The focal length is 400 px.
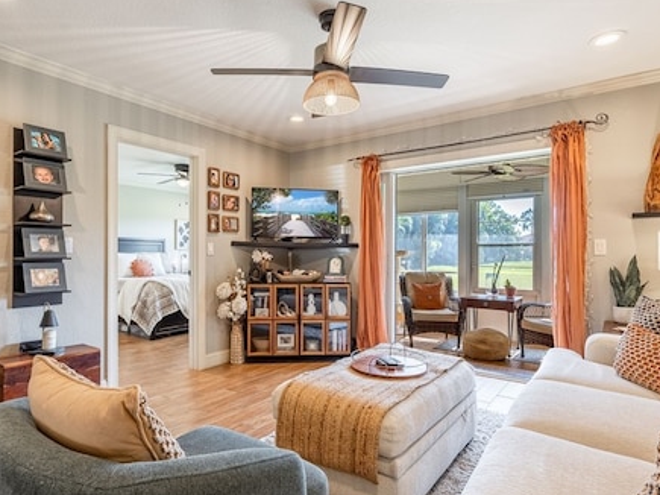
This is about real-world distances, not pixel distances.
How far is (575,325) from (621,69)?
1.97m

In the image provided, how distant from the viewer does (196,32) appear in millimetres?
2452

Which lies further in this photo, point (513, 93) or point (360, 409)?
point (513, 93)

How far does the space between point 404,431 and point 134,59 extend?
294 cm

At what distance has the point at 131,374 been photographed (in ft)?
11.9

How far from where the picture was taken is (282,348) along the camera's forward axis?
14.0 feet

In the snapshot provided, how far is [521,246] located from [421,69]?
3.96 m

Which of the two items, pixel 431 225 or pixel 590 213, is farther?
pixel 431 225

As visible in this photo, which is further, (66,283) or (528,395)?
(66,283)

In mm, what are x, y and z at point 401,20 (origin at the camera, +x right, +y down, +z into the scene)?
(404, -1325, 2387)

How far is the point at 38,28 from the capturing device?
2328 mm

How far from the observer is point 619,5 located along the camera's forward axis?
7.64 ft

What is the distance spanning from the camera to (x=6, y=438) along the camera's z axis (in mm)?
811

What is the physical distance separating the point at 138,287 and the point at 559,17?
5.15 m

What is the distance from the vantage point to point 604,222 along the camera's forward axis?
11.1ft

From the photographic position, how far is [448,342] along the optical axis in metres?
5.21

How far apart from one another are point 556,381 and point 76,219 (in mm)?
3350

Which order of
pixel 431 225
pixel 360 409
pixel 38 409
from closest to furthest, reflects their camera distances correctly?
pixel 38 409, pixel 360 409, pixel 431 225

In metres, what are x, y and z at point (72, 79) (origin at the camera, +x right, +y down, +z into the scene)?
(-1.99, -1.29, 2.93)

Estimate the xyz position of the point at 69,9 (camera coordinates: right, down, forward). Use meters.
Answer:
(-1.48, -1.34, 2.16)

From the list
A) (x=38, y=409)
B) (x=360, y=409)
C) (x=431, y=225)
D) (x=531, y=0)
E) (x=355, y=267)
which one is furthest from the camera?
(x=431, y=225)

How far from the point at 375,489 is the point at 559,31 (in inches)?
110

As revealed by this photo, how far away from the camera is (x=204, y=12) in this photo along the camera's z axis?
225 centimetres
